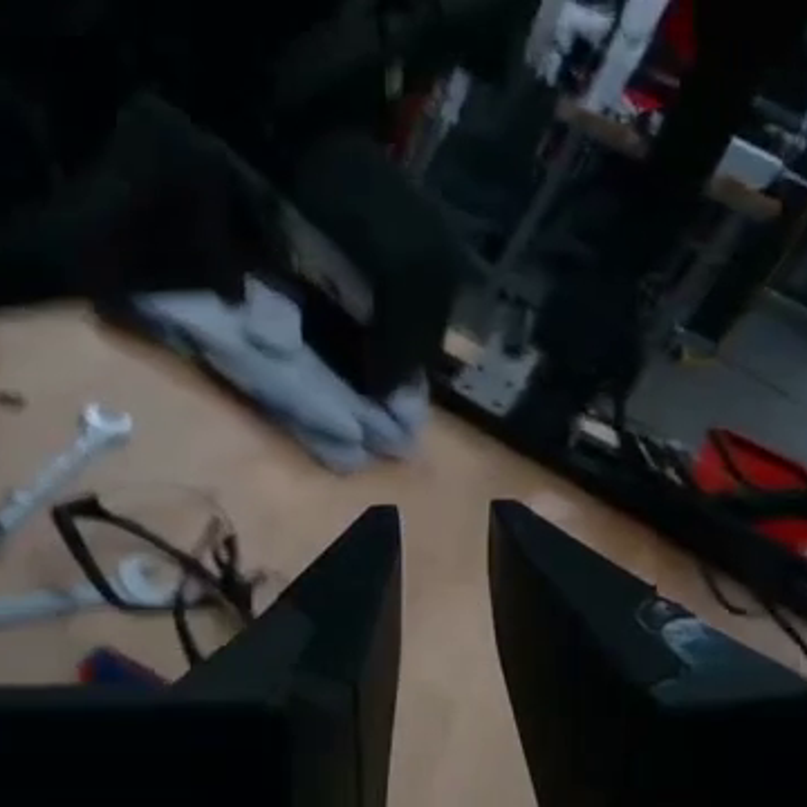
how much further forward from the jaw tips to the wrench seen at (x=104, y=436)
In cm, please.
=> 29.9 cm
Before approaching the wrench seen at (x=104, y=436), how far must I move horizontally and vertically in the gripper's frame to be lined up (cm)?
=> left by 17.1 cm, down by 10.4 cm
